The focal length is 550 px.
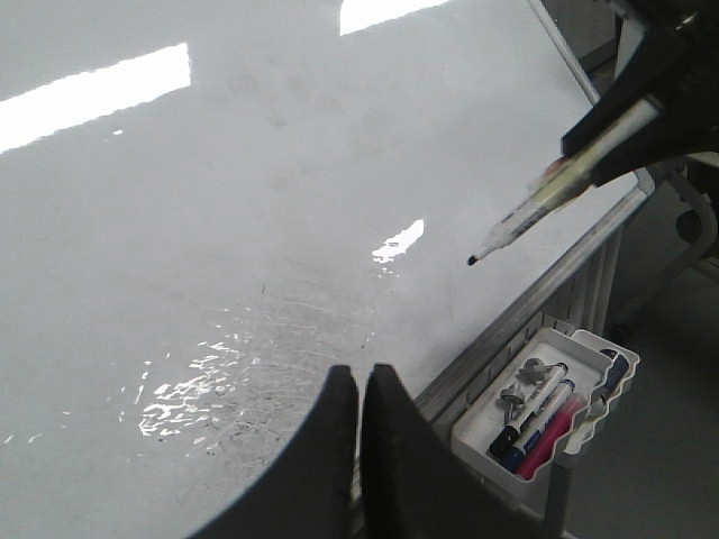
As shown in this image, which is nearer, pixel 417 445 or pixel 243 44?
pixel 417 445

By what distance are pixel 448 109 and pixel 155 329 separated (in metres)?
0.30

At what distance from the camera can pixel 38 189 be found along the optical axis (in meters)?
0.28

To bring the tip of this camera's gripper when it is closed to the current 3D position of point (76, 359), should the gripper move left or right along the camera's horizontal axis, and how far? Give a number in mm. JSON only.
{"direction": "left", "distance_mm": 136}

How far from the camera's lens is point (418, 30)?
1.590 ft

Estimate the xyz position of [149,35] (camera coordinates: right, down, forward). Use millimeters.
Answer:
(-128, -129, 339)

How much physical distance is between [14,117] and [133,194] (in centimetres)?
6.7

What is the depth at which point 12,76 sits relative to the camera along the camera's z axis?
289 millimetres

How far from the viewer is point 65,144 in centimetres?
29.4

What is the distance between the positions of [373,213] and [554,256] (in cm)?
20.6

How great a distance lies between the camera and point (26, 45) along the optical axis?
29.8 cm

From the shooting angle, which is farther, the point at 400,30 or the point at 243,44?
the point at 400,30

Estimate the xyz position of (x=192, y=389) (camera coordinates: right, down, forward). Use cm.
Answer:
(-8.8, 7.5, 29.3)

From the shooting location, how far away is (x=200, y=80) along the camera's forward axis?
349 millimetres

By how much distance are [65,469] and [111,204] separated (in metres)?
0.13

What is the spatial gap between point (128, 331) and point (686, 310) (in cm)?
173.2

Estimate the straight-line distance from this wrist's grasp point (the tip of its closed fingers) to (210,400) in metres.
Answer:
0.20

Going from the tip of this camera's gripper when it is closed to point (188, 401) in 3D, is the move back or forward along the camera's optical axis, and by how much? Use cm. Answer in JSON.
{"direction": "forward", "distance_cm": 17.4}

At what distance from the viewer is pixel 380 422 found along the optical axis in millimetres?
89

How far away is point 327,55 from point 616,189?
0.36 metres

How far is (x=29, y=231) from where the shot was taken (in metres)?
0.27

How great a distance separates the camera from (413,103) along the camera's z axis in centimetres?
45.0

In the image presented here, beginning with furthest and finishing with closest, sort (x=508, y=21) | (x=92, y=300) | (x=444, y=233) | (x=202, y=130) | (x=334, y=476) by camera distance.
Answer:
(x=508, y=21), (x=444, y=233), (x=202, y=130), (x=92, y=300), (x=334, y=476)

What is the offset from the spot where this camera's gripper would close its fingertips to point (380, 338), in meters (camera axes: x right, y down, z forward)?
(0.014, 0.027, 0.248)

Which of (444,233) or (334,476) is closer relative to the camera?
(334,476)

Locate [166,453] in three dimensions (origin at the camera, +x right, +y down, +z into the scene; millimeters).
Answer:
(-96, 103, 279)

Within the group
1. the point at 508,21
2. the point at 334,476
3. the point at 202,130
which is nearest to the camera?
the point at 334,476
